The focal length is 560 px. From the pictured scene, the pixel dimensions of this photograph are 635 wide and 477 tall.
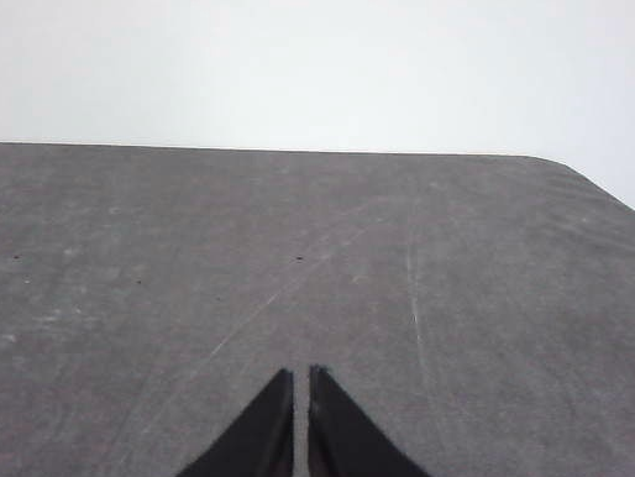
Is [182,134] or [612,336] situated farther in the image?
[182,134]

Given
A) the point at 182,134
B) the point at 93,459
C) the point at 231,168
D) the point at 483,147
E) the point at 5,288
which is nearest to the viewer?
the point at 93,459

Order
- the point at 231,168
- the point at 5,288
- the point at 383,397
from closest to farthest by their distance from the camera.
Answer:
the point at 383,397 < the point at 5,288 < the point at 231,168

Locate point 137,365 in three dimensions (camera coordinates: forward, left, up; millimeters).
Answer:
(335, 109, -77)

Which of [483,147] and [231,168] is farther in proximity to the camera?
[483,147]

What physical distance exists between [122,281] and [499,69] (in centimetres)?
53.4

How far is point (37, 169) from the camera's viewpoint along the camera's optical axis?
606 mm

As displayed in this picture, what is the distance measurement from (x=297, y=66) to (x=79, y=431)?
517 millimetres

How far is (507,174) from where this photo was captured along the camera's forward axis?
2.332 feet

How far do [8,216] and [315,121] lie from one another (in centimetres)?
37.7

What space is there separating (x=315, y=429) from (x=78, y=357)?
0.922 ft

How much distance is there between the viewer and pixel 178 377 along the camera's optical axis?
32.8cm

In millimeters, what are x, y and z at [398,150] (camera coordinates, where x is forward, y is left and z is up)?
(749, -107, 117)

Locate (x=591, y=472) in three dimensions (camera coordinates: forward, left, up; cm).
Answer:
(29.1, -14.1, -12.1)

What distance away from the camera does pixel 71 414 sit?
295mm

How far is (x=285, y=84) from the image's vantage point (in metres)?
0.695

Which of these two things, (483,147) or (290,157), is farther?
(483,147)

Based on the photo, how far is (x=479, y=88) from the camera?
2.367ft

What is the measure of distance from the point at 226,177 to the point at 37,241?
0.739ft

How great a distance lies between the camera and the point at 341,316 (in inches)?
15.69

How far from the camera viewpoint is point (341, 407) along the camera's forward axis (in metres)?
0.103

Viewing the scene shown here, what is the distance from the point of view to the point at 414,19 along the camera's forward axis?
2.225ft

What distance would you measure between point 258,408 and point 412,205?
0.510m
